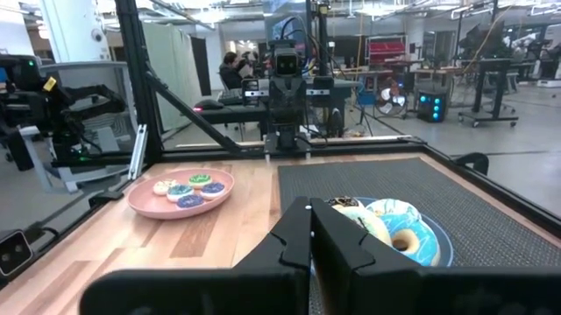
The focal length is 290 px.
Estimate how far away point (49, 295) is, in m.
0.33
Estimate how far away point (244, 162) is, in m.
0.75
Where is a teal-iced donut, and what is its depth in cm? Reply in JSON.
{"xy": [412, 234], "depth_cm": 32.3}
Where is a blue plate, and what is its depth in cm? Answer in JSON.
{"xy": [447, 249], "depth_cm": 32.6}
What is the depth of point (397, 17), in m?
3.83
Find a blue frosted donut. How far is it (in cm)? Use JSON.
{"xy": [191, 200], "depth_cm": 50.1}
